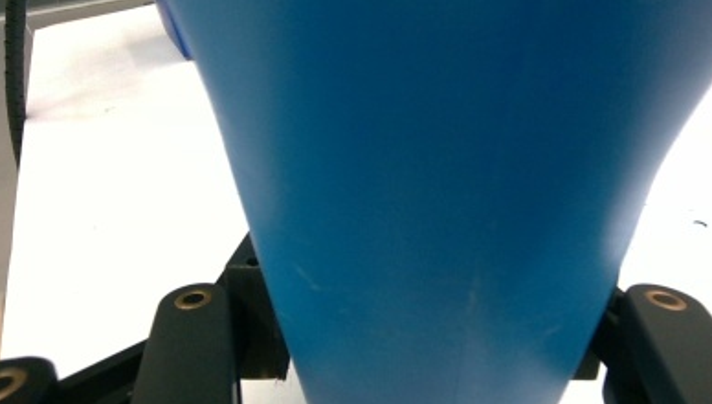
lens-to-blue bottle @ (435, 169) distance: 4.2 cm.
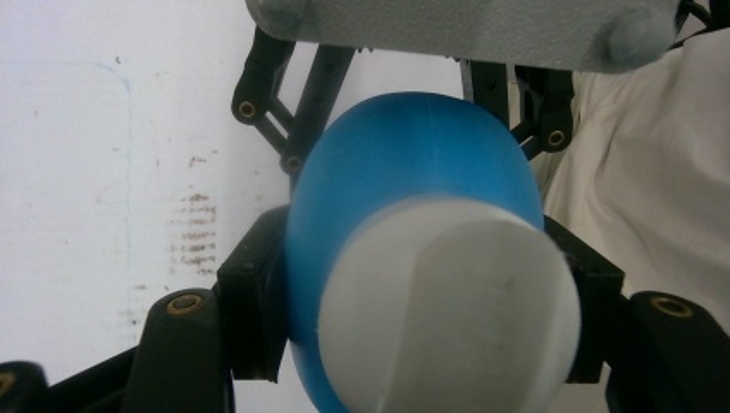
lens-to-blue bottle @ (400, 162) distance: 7.2 cm.
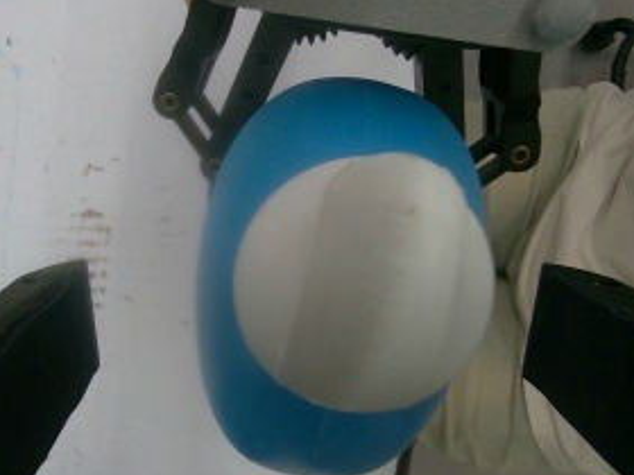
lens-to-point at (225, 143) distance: 14.9 cm.
